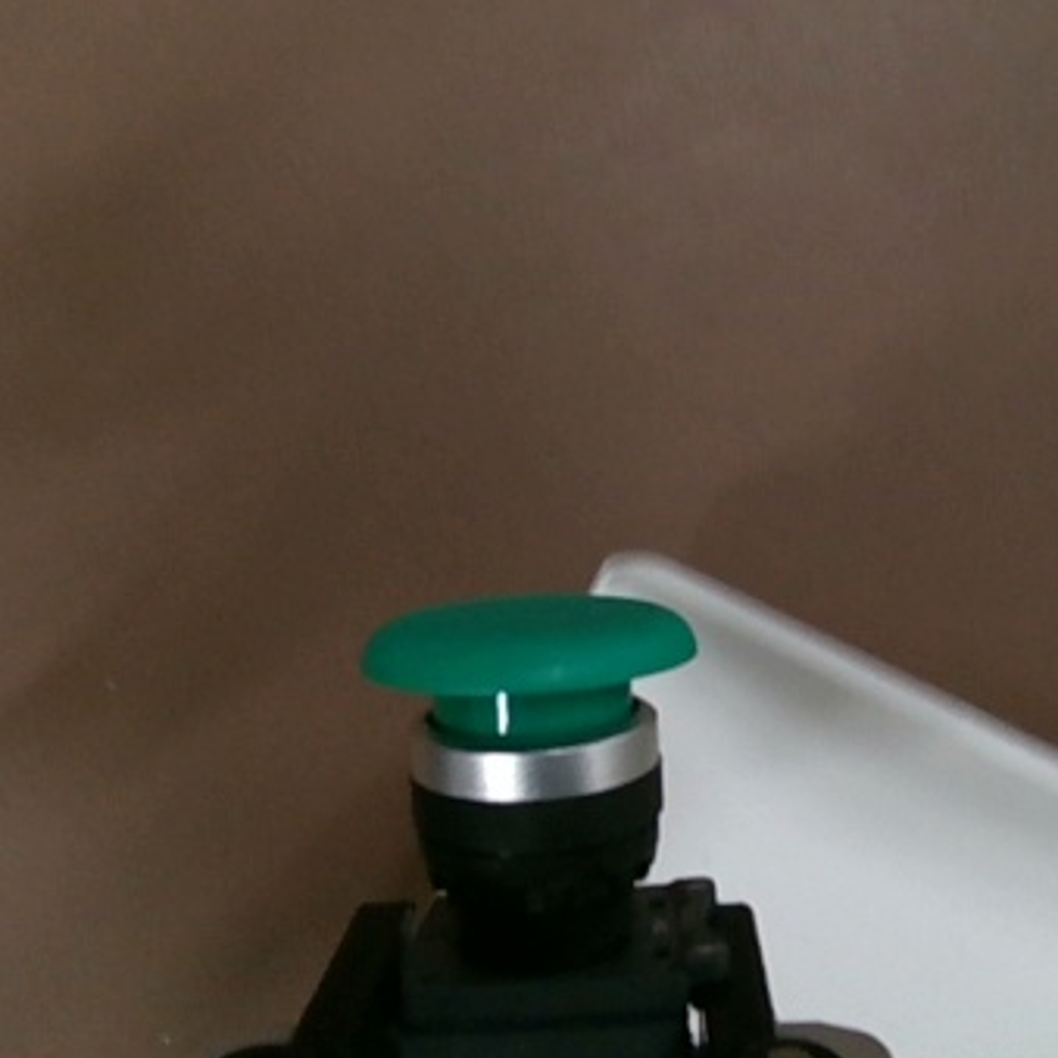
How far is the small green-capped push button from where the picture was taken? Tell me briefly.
The small green-capped push button lies at roughly 5.2 in from the camera.
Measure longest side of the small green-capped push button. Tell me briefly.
The length of the small green-capped push button is about 1.3 in.
